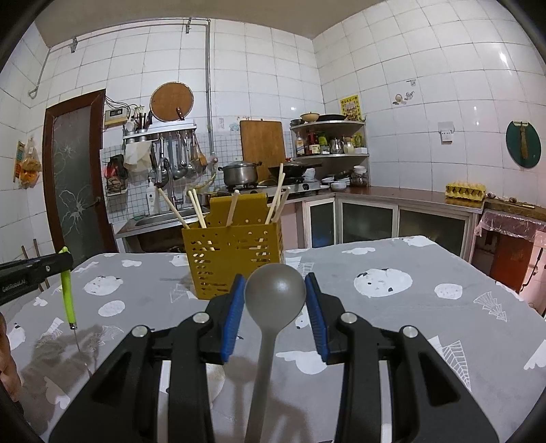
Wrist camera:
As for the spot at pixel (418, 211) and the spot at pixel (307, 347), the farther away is the spot at pixel (418, 211).
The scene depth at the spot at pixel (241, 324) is 268 millimetres.
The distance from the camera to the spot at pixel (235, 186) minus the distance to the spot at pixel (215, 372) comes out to 1247 millimetres.
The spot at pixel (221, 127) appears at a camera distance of 1625 millimetres.
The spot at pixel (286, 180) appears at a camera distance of 1602 millimetres.
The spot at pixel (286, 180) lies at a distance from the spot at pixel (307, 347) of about 1468 millimetres.
